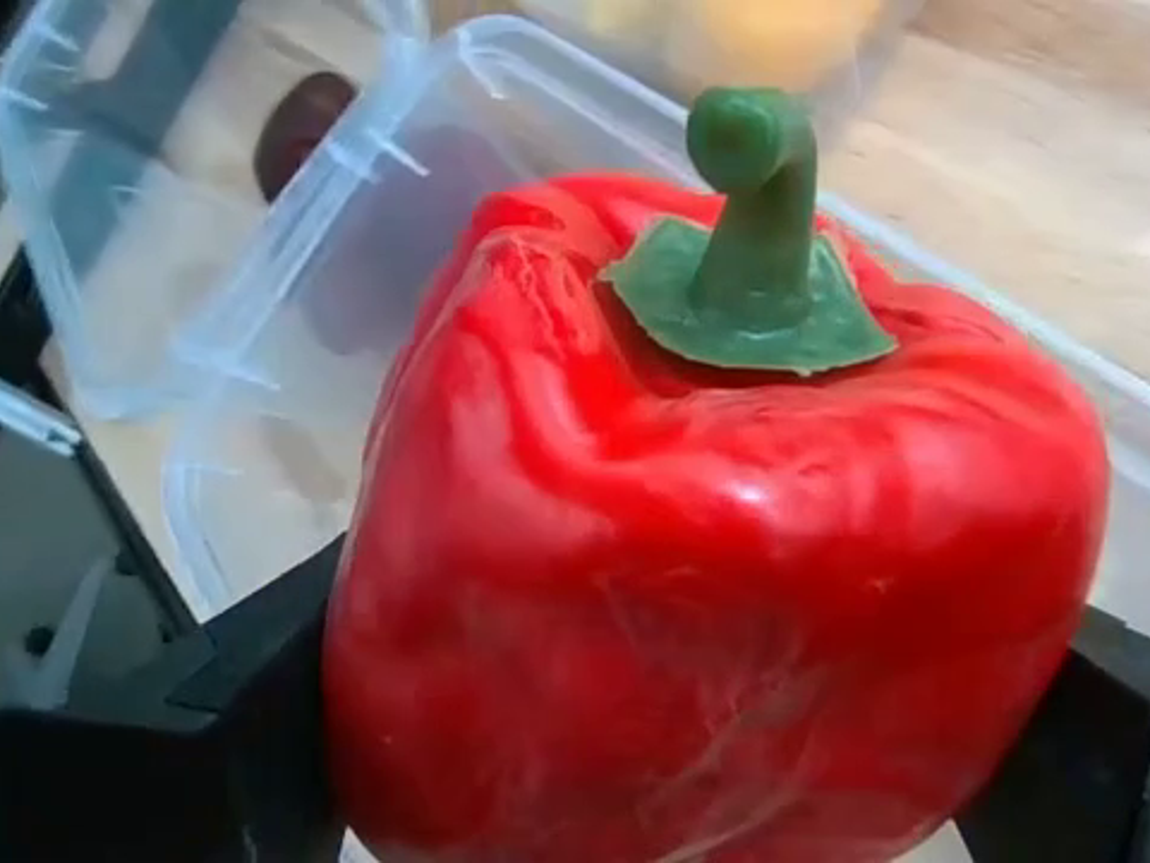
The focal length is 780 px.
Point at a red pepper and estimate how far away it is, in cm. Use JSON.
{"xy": [712, 528], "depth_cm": 5.9}
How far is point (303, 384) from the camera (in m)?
0.28
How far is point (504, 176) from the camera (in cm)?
26.6
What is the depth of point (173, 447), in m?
0.25
